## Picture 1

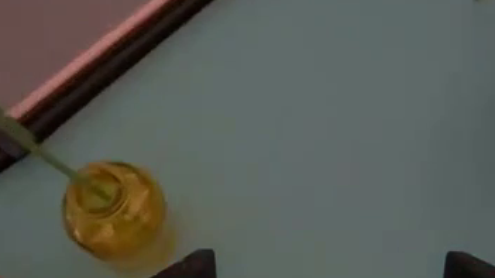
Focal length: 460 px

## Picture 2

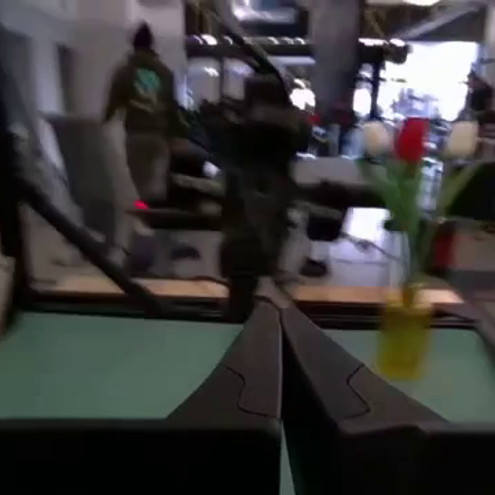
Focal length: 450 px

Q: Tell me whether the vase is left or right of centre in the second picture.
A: right
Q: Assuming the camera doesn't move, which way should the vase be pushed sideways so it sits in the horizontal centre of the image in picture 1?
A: right
